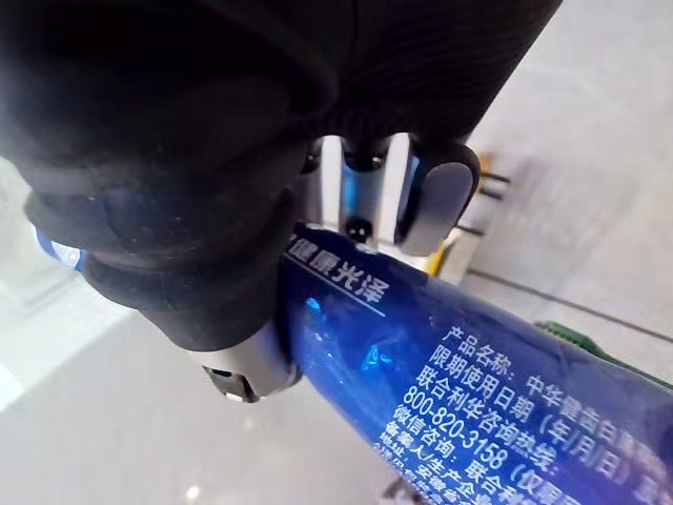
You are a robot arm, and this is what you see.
What depth does the camera see pixel <619, 95> at? Depth: 0.297 m.
Which one is closer to the lens, pixel <334, 334> or pixel <525, 100>, in this image? Pixel <334, 334>, by the look of it.
Can you tell if pixel <497, 154> is more than 0.2 m away from the camera? (Y/N) Y
From this vantage point, how far off is pixel <424, 327>? Looks like 0.079 m.
i need the depth for pixel <516, 355> I'd say 0.075 m.
